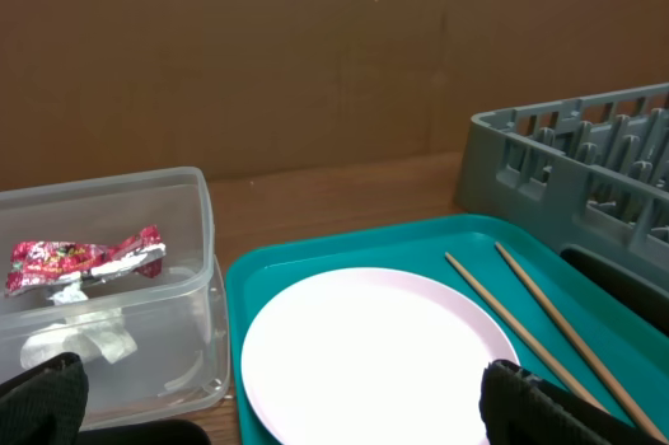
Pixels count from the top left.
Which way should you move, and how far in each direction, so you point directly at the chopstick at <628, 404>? Right: 215 millimetres and down: 139 millimetres.
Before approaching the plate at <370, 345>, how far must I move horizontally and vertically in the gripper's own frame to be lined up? Right: 64 millimetres and down: 143 millimetres.
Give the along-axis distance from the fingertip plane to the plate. 171 millimetres.
